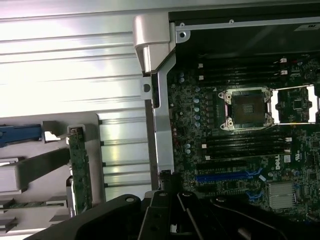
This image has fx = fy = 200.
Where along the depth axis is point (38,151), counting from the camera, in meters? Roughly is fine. 0.36
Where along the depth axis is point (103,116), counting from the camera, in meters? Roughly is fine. 0.36
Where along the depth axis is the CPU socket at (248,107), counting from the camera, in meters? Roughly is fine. 0.35
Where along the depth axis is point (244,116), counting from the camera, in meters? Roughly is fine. 0.35
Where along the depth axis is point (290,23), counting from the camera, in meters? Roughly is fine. 0.20
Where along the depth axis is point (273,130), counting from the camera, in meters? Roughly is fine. 0.35
